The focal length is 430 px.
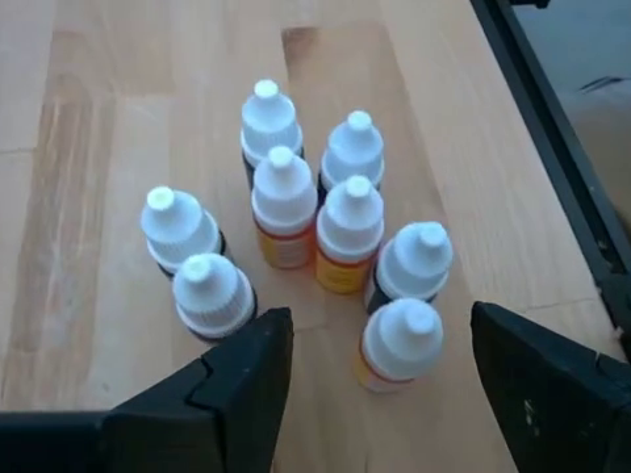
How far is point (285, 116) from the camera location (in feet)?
0.36

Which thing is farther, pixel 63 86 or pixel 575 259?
pixel 63 86

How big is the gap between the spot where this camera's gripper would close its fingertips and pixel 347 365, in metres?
0.03

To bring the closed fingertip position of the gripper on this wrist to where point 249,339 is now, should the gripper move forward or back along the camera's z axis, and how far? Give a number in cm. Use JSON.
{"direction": "back", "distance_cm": 2.4}

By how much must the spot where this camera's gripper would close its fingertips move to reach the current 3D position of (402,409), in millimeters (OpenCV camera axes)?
(9, 29, 11)

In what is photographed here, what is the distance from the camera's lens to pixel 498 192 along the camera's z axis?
15.0 centimetres

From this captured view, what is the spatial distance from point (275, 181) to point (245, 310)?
0.102 ft

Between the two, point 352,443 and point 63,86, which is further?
point 63,86

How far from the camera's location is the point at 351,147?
0.11 m

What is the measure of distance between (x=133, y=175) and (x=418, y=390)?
11.8 cm

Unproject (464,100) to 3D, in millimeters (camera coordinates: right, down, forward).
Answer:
(60, -55, 168)

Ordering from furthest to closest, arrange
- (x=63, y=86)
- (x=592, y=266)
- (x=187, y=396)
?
(x=63, y=86) > (x=592, y=266) > (x=187, y=396)

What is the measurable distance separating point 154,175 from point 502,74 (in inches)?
5.67

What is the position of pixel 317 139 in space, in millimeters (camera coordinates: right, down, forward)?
(1, -36, 159)

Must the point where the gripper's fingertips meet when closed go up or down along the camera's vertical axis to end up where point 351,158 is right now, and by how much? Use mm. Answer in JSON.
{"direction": "up", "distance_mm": 40}

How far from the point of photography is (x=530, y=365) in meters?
0.08

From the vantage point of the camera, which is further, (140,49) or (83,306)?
(140,49)

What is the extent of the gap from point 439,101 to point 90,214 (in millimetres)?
135

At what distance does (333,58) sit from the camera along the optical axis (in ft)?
0.58

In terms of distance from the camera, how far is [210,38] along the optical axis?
0.18 meters

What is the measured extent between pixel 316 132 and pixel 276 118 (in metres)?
0.05

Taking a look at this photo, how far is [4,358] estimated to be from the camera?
125 mm

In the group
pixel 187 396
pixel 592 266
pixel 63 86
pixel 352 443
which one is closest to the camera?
pixel 187 396

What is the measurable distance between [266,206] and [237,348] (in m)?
0.04

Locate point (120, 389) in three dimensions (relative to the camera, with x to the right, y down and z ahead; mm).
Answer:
(-55, 43, 122)

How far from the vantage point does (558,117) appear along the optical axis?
0.540 ft

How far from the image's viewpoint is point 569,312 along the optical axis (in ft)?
0.43
